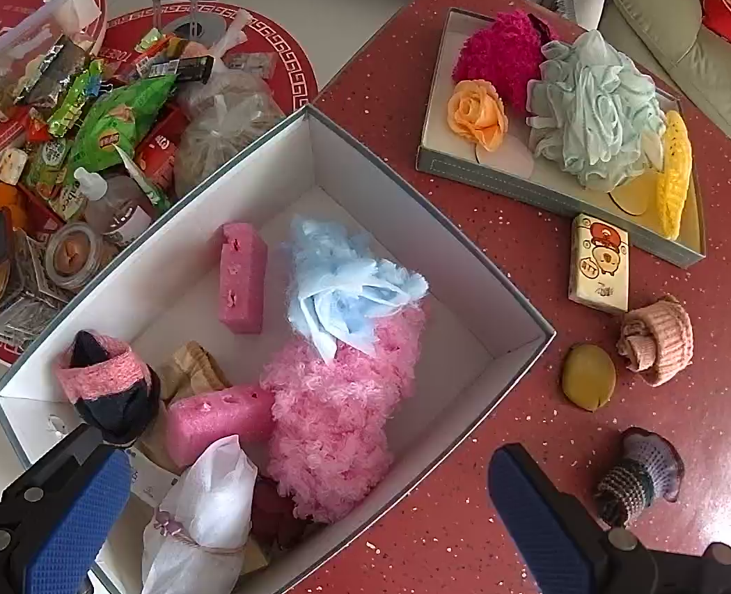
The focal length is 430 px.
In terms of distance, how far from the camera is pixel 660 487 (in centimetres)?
24.8

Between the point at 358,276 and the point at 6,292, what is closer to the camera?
the point at 358,276

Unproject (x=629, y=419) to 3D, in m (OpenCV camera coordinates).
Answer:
(0.230, 0.098, 0.306)

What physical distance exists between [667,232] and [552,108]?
14.7cm

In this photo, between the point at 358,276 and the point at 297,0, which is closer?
the point at 358,276

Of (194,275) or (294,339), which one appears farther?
(194,275)

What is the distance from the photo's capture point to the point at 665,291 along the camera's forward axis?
1.113 feet

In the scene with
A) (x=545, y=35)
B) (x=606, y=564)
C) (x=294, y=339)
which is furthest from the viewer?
(x=545, y=35)

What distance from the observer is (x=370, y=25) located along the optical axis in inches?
42.73

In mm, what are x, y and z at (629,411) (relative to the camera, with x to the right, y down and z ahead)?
(230, 91, 308)

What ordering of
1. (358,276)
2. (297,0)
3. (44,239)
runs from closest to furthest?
(358,276) < (44,239) < (297,0)

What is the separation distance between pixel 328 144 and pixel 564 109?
0.19 m

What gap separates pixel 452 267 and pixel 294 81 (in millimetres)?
511

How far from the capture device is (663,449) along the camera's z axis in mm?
255

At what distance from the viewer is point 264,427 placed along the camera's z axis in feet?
0.82

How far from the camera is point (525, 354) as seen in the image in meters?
0.24

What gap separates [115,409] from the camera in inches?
8.79

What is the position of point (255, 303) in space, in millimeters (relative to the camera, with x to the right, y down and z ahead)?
(-73, 4, 279)

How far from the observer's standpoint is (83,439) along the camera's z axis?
12.6 cm

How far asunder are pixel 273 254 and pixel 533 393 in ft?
0.76

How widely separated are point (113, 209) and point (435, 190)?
40.0 centimetres

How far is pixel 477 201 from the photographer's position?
1.167 feet

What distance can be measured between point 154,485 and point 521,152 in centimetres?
40.7
